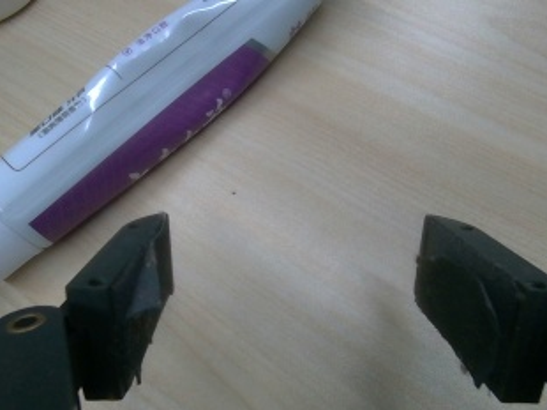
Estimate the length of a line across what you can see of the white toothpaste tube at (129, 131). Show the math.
True size ≈ 3.5 cm
Edge pixels: (88, 83), (156, 163)
Size in the image = √((156 − 88)² + (163 − 83)²) = 105 px
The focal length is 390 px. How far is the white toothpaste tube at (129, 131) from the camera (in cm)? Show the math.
Distance from the camera = focal length × true size / size in the image = 390 × 3.5 / 105 = 13.0 cm
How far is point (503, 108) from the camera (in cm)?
14.9
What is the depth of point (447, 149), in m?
0.14
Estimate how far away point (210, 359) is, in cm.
12.2
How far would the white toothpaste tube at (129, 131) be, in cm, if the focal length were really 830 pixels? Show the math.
Distance from the camera = focal length × true size / size in the image = 830 × 3.5 / 105 = 27.7 cm
